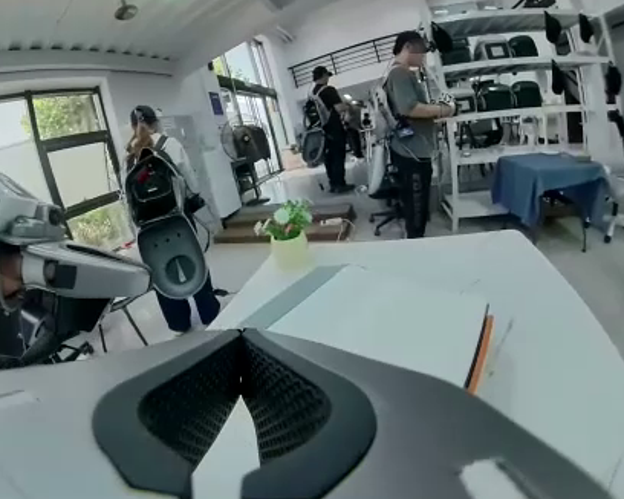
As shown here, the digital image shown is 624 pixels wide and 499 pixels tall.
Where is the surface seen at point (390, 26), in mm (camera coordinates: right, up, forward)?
(2498, 5623, 4595)

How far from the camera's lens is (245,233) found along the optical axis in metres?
2.858

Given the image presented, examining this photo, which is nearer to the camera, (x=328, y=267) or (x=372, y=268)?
(x=328, y=267)

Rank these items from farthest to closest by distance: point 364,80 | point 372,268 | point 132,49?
point 364,80 → point 132,49 → point 372,268

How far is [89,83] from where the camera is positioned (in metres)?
1.495

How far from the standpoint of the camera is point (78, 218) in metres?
1.769

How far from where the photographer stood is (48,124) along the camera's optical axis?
122.9cm

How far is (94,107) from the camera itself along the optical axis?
1.709 metres

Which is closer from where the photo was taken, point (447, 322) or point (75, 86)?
point (447, 322)

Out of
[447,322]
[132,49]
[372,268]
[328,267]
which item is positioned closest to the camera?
[447,322]

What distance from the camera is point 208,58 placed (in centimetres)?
235.9

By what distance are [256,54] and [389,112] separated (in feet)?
17.123

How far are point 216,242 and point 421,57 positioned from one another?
9.927 ft

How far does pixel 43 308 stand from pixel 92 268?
81 millimetres

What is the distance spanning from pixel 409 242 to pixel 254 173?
12.266ft

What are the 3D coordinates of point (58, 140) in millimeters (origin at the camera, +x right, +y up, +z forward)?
(-2739, 1179, 1387)

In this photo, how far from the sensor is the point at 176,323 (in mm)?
1398

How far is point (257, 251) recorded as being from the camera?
8.584ft

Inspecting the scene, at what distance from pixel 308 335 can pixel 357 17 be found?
25.072 ft

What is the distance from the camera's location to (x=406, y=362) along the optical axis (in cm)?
23.4

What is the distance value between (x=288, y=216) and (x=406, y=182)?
1395mm

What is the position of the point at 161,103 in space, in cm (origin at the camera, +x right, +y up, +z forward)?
(-204.8, 208.9, 240.5)

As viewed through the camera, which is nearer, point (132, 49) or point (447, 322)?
point (447, 322)
